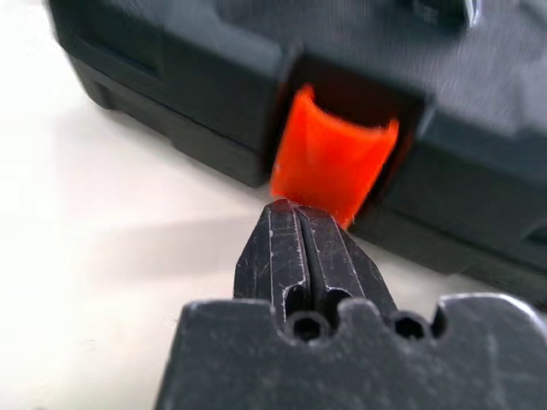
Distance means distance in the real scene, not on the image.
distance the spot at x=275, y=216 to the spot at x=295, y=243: 1.7cm
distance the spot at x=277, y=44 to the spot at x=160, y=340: 8.9cm
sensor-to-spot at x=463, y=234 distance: 9.6cm
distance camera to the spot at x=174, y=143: 13.1cm
